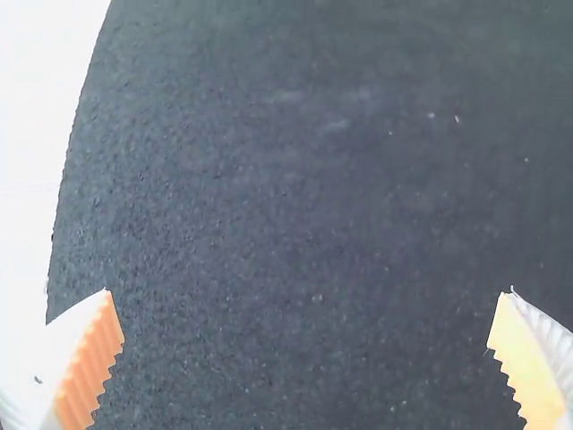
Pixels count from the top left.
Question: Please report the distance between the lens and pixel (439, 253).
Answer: 314 mm

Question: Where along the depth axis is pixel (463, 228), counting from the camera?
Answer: 319 mm

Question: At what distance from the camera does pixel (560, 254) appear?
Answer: 309 mm

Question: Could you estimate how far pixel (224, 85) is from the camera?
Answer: 368 mm

